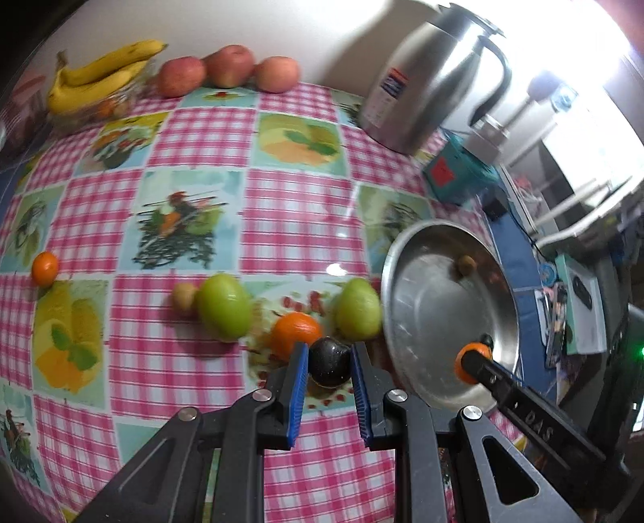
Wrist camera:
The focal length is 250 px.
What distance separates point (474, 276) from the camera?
29.7cm
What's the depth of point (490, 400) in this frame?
21.8cm
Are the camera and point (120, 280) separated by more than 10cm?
yes
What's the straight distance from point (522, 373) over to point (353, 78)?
59.2cm
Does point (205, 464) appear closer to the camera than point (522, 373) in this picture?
yes
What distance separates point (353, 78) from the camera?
33.9cm
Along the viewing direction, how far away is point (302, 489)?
15.3cm
